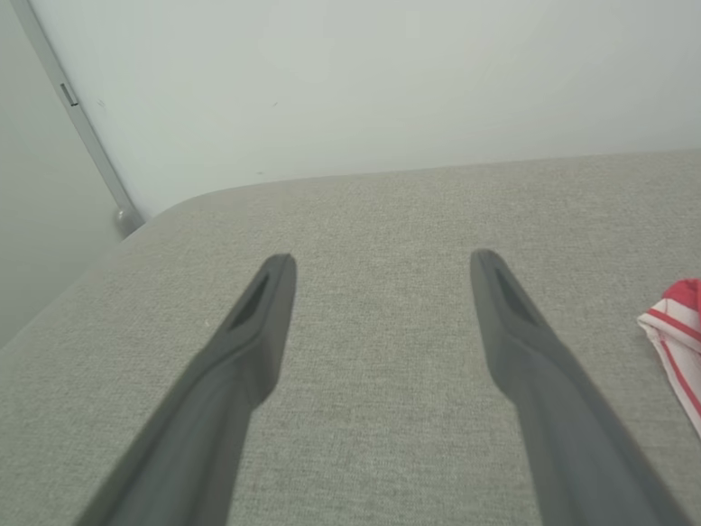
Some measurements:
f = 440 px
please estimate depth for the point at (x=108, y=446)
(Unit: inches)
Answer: About 10.1 inches from the camera.
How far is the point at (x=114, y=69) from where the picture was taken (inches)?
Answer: The depth is 28.5 inches.
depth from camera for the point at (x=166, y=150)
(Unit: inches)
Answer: About 31.1 inches from the camera.
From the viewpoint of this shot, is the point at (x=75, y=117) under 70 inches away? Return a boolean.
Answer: true
